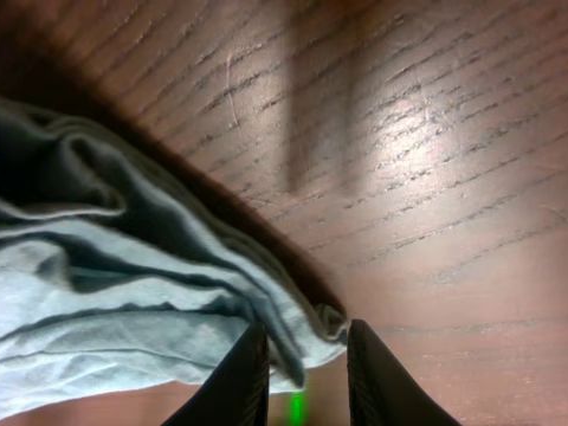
How far from the camera would you say the spot at pixel (555, 223) is in inches? Use a full sentence. -> The camera sees the spot at pixel (555, 223) at a depth of 3.9 in.
Where along the depth axis is the spot at pixel (50, 375), counting from the camera in inches? Use a full sentence. -> Along the camera's viewing axis, the spot at pixel (50, 375) is 6.2 in out.
distance from camera to the spot at pixel (361, 271) in inches? Use a full sentence. -> From the lens, the spot at pixel (361, 271) is about 5.1 in away.
i need the depth for the spot at pixel (465, 79)
Give it in inches. Use a full sentence. -> The camera sees the spot at pixel (465, 79) at a depth of 2.9 in.
